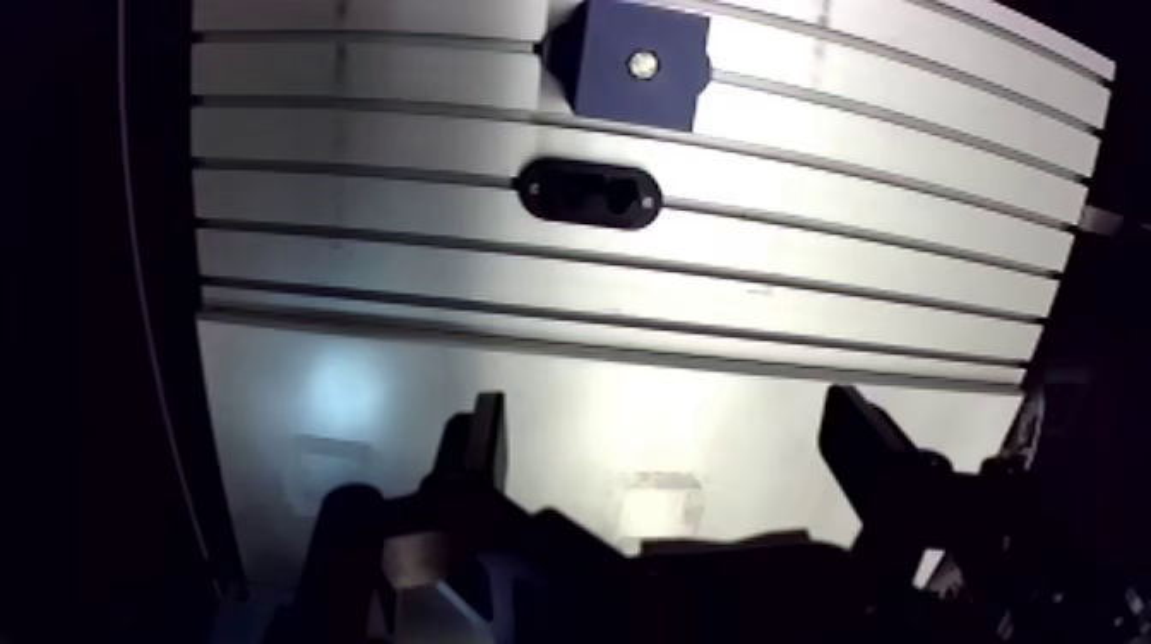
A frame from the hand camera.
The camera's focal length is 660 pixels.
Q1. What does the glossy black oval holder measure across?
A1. 4.6cm

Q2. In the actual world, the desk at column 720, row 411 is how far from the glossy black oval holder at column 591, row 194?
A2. 22.3cm

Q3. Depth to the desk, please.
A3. 54.9cm

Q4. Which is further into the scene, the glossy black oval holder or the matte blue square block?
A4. The glossy black oval holder

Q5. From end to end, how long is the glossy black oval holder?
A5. 11.0cm

